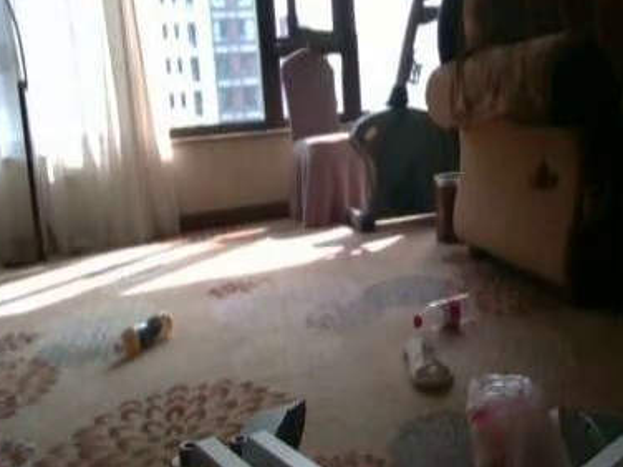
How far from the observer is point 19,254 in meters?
3.662

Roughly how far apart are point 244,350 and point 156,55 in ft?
8.309

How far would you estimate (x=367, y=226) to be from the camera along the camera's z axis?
3.180 meters

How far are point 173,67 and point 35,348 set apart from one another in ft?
7.423

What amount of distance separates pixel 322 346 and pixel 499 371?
557 millimetres

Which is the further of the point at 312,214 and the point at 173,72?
the point at 173,72

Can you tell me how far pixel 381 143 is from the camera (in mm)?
3270

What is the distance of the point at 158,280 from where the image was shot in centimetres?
266.4

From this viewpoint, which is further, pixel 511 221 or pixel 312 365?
pixel 511 221

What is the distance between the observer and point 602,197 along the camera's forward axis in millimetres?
1587

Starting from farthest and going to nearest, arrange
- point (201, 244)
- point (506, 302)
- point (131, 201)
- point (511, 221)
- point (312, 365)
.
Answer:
point (131, 201) → point (201, 244) → point (511, 221) → point (506, 302) → point (312, 365)

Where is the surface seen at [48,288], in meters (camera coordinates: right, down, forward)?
(-1.209, 0.198, 2.792)

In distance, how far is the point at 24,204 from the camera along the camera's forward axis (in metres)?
3.657

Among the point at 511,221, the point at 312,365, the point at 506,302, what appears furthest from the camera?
the point at 511,221

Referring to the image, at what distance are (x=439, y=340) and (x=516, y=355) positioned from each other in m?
0.244

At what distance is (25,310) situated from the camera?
8.084 ft

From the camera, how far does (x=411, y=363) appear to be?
141.0 centimetres

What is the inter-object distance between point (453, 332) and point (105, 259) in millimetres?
2331

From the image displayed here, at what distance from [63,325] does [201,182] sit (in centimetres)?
177.4

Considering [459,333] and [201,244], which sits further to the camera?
[201,244]

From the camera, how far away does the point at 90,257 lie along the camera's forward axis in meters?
3.383

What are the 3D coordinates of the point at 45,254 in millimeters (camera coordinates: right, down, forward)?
(-1581, 96, 3611)

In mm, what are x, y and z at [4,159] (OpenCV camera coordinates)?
(-1815, -332, 3628)
